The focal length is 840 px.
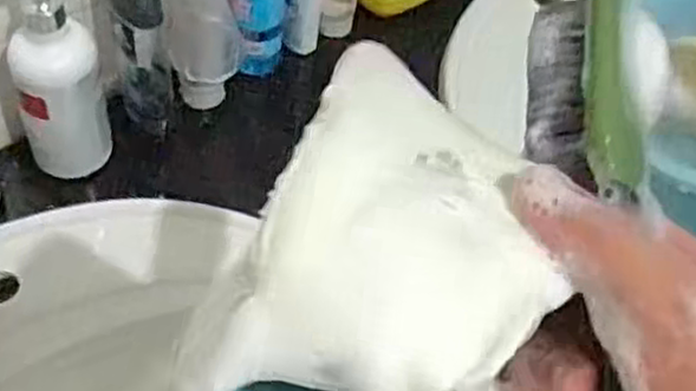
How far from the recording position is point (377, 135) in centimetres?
23.8

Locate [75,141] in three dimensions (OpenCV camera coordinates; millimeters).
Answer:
(-219, -44, 653)

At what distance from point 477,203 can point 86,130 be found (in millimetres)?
481

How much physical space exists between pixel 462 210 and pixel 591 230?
34mm

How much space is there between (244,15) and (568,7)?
0.47 meters

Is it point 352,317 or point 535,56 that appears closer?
point 352,317

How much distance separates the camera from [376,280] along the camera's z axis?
0.693ft

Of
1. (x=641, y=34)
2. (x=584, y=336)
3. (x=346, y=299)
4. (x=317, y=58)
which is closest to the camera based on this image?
(x=346, y=299)

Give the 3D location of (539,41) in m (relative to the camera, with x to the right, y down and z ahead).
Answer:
(0.065, -0.053, 0.295)

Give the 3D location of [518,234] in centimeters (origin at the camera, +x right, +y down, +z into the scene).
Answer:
(4.8, 1.1, 24.4)

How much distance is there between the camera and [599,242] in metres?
0.23

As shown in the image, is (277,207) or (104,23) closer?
(277,207)

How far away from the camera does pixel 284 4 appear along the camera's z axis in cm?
75.2

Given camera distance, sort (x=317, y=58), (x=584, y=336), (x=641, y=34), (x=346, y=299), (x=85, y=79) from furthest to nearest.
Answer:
(x=317, y=58)
(x=85, y=79)
(x=641, y=34)
(x=584, y=336)
(x=346, y=299)

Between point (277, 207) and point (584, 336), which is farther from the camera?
point (584, 336)

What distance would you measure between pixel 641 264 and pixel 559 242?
23 mm

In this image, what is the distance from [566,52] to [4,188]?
515 millimetres

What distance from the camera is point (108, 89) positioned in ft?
2.26

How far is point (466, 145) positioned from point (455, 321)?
0.213ft

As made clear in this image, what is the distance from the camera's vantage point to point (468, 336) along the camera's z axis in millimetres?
215

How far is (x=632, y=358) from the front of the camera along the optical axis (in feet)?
0.74

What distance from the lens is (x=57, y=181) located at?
2.264 ft

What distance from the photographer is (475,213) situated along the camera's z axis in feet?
0.80
